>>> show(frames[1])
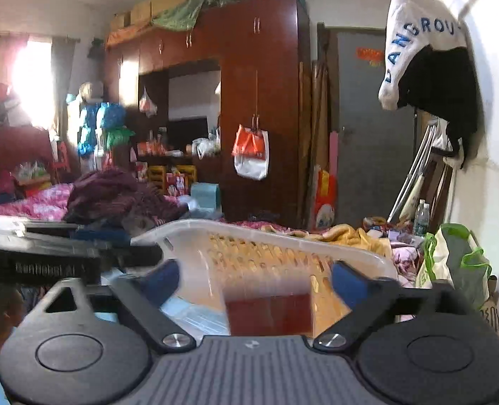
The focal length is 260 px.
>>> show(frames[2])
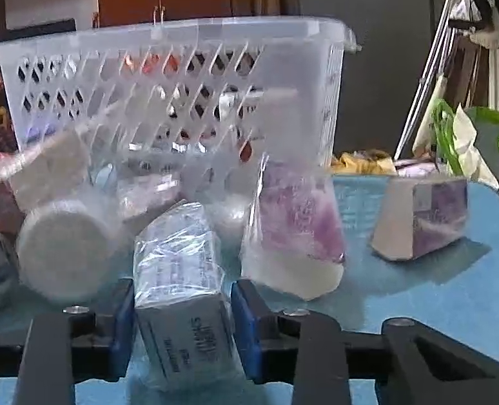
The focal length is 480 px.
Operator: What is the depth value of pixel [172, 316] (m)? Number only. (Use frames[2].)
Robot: 0.12
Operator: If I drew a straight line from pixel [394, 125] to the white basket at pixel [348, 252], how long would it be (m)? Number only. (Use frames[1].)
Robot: 2.36
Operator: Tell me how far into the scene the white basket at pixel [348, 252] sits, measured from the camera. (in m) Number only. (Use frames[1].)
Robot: 0.26
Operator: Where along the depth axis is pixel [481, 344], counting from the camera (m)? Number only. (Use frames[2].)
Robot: 0.17
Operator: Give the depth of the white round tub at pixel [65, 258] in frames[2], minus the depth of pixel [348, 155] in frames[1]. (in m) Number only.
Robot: -2.19
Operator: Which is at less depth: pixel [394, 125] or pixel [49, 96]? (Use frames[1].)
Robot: pixel [394, 125]
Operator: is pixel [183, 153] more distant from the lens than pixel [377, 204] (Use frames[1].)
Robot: Yes
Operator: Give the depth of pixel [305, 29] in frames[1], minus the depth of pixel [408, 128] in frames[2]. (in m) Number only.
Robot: 0.30
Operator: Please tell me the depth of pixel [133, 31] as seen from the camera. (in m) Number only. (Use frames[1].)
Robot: 2.59
